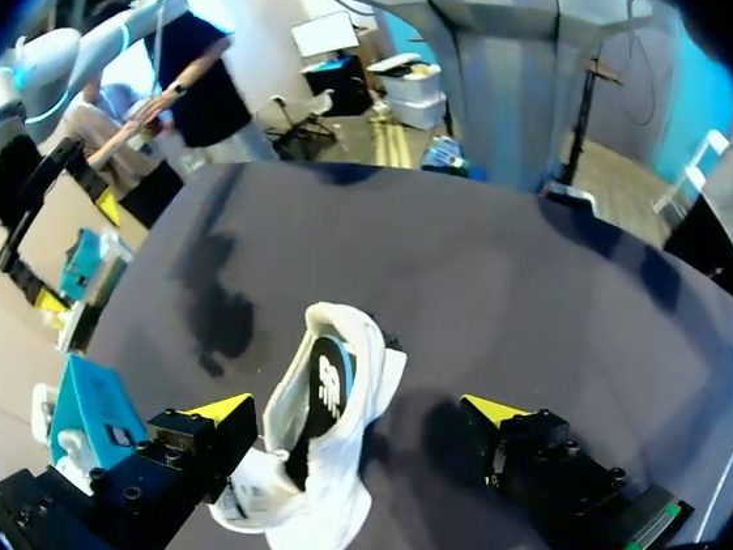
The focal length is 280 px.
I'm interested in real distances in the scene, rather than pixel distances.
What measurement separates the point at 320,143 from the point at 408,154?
2.689ft

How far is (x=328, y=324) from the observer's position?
8.83 inches

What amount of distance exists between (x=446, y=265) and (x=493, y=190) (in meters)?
0.16

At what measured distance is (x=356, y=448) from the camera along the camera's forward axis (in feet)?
0.63

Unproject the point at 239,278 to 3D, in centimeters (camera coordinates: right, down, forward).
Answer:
(-21.4, 0.4, 43.3)

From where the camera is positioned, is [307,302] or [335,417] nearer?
[335,417]

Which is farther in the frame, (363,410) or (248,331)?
(248,331)

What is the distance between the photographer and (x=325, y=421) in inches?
9.12

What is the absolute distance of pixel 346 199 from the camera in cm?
45.9

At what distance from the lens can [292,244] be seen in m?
0.44

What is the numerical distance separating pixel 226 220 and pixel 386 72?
1676 millimetres

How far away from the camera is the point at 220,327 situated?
0.39 m

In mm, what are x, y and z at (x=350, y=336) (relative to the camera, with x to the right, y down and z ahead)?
(-12, 49, 217)

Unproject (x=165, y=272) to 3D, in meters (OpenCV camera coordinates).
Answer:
(-0.474, -0.015, 0.528)

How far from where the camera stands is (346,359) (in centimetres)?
21.4

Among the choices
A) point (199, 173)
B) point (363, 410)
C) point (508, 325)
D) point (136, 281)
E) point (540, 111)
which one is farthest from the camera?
point (199, 173)

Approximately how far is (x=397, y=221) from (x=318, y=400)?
27.2 centimetres

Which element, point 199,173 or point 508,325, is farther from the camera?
point 199,173

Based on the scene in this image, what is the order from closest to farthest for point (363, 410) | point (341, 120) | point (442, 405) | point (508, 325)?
1. point (363, 410)
2. point (442, 405)
3. point (508, 325)
4. point (341, 120)

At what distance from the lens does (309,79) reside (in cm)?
198.9

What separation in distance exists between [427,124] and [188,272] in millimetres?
1936

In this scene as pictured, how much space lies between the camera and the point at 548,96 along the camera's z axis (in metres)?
0.43

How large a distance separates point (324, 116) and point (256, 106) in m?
0.78
